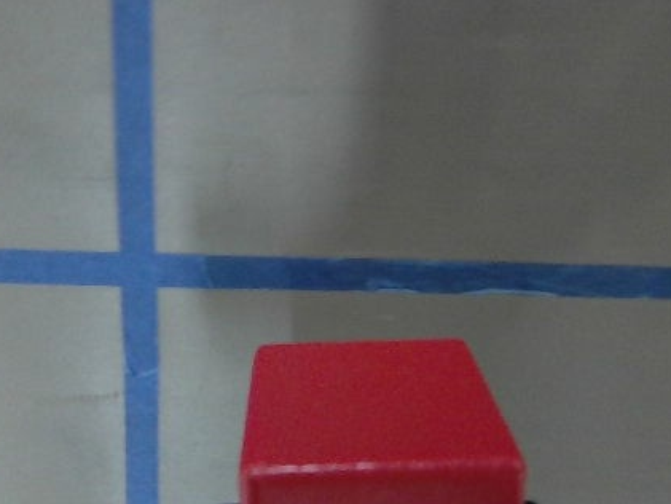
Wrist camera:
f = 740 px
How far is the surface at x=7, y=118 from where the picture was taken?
About 0.195m from the camera.

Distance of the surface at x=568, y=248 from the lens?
Looks like 0.215m.

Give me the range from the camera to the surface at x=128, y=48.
Roughly 0.193m from the viewpoint.

